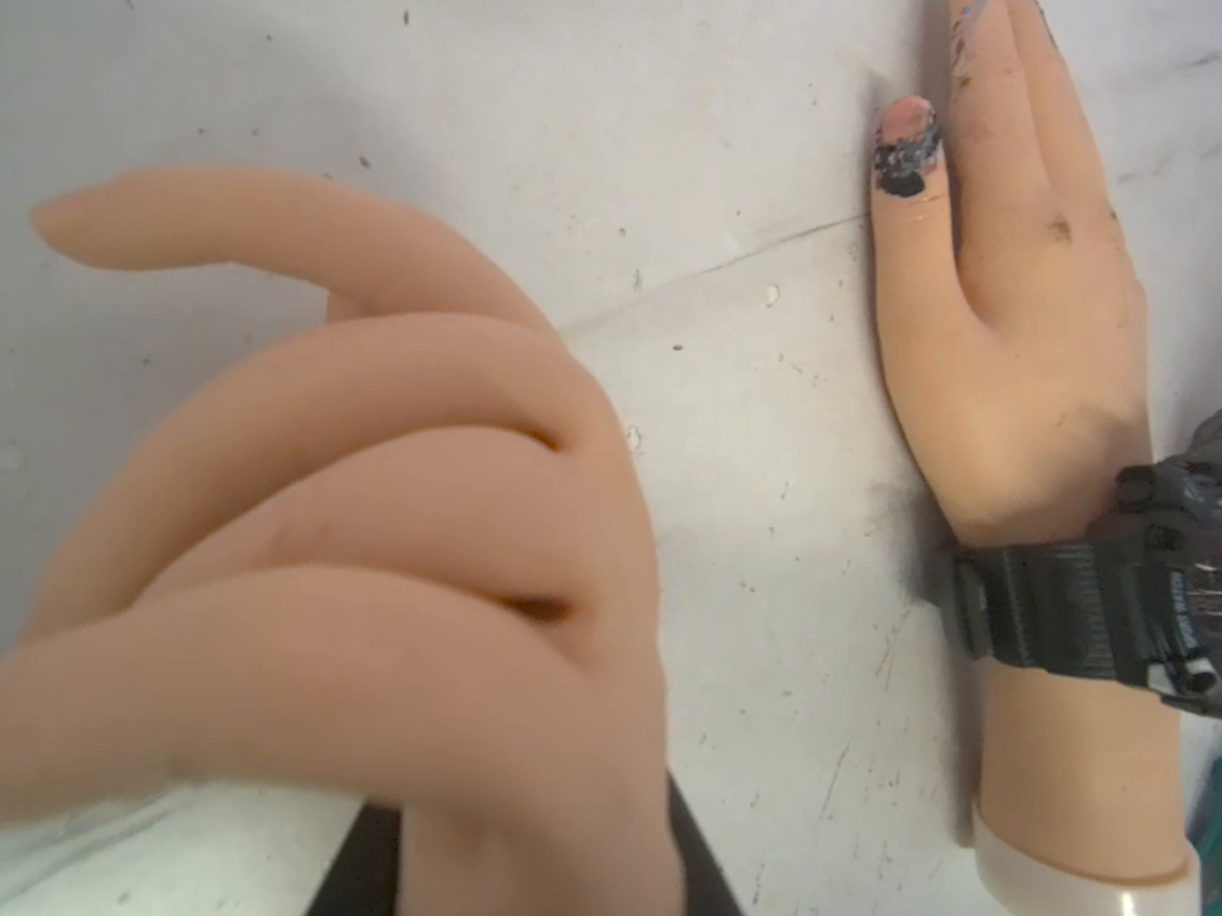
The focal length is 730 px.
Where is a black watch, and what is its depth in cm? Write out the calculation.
Pixel: (1165, 606)
Endpoints: (1106, 679), (1162, 462)
Apparent size = sqrt((1162 - 1106)^2 + (679 - 462)^2) = 224 px
Actual size ≈ 4.8 cm
Distance = focal length * actual size / apparent size = 730 * 4.8 / 224 = 15.6 cm
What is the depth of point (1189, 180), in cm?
29.4
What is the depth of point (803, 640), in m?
0.183
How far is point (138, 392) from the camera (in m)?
0.114
